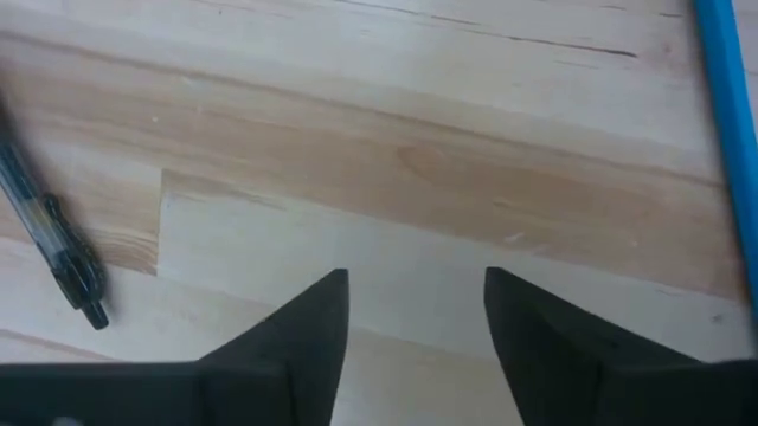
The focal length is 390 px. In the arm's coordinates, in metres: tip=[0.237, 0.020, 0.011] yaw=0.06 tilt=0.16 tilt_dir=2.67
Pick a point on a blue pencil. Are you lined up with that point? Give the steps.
Blue pencil: pixel (717, 21)
Where the gripper would land: (421, 248)
Gap right in the image ≈ 0.078 m
Gap up in the image ≈ 0.069 m
Image right, in the arm's axes = (cos(yaw), sin(yaw)) = (cos(0.06), sin(0.06)) = (0.998, 0.060)
Image up, in the arm's axes = (-sin(yaw), cos(yaw)) = (-0.060, 0.998)
Move = gap right × image right + gap up × image up = 0.078 × (0.998, 0.060) + 0.069 × (-0.060, 0.998) = (0.074, 0.074) m
New position = tip + move = (0.237, 0.020) + (0.074, 0.074) = (0.311, 0.094) m
Distance to move = √(0.074² + 0.074²) = 0.105 m
Lined up (within 0.02 m)? 0.105 ≥ 0.02, so no
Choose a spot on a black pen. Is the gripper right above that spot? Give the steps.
Black pen: pixel (66, 252)
Where the gripper would land: (421, 248)
Gap right in the image ≈ -0.134 m
Gap up in the image ≈ -0.005 m
Image right, in the arm's axes = (cos(yaw), sin(yaw)) = (cos(0.06), sin(0.06)) = (0.998, 0.060)
Image up, in the arm's axes = (-sin(yaw), cos(yaw)) = (-0.060, 0.998)
Move = gap right × image right + gap up × image up = -0.134 × (0.998, 0.060) + (-0.005) × (-0.060, 0.998) = (-0.133, -0.013) m
New position = tip + move = (0.237, 0.020) + (-0.133, -0.013) = (0.104, 0.007) m
Distance to move = √((-0.133)² + (-0.013)²) = 0.134 m
Lined up (within 0.02 m)? 0.134 ≥ 0.02, so no
